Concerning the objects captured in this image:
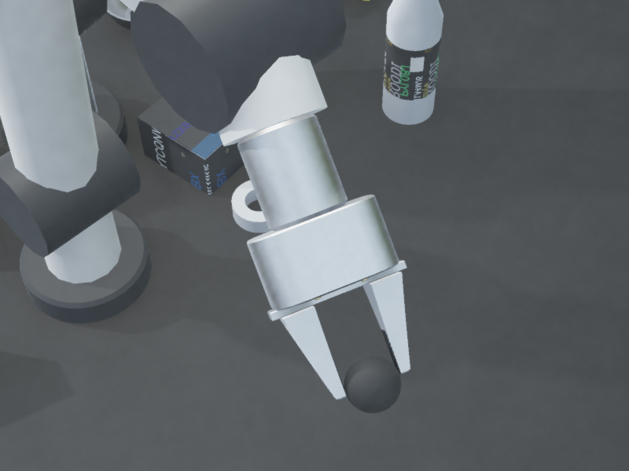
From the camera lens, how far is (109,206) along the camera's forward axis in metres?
1.019

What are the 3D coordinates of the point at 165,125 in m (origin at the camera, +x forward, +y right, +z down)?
(1.182, -0.160, -0.118)

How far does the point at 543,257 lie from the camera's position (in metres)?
1.147

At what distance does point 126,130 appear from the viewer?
4.086ft

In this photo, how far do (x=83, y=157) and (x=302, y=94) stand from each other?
30.8 centimetres

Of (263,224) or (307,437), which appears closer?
(307,437)

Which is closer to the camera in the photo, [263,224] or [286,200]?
[286,200]

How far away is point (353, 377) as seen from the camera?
0.748 meters

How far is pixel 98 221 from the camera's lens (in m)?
1.039

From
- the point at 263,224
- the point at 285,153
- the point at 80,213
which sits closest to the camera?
the point at 285,153

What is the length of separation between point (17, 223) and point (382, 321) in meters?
0.421

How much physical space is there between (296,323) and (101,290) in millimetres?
402

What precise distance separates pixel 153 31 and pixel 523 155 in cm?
62.0

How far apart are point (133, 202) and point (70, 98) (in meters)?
0.318

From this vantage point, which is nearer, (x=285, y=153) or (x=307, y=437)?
(x=285, y=153)

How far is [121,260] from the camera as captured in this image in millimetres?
1108

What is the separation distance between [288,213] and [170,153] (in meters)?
0.496

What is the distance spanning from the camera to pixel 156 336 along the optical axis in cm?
109.4

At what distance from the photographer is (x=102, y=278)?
1095 mm

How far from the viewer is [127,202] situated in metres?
1.198

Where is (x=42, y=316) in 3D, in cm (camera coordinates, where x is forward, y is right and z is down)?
(110.9, -27.4, 8.2)

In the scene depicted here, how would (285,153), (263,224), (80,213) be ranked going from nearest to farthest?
(285,153)
(80,213)
(263,224)

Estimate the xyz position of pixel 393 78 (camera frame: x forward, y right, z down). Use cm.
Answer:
(121.6, 8.8, -17.5)
